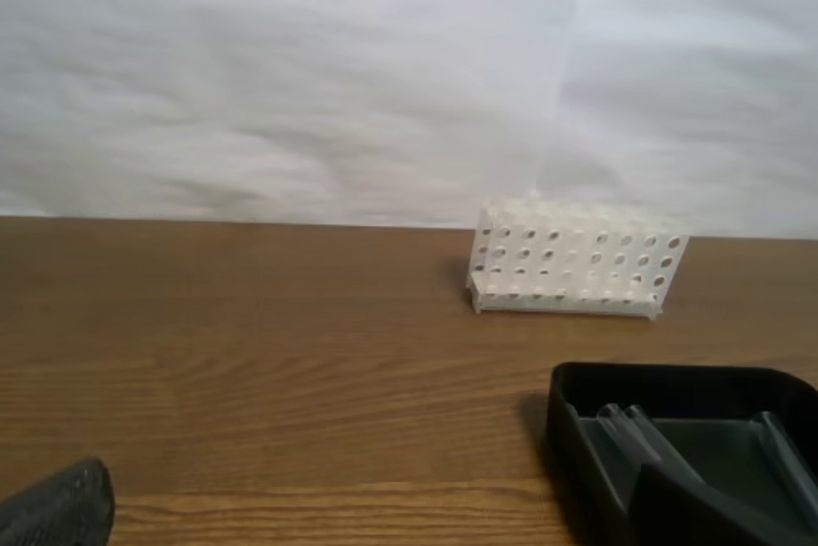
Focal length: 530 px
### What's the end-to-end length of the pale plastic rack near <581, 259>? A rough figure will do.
191 millimeters

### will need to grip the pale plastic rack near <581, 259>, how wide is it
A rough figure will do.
99 millimeters

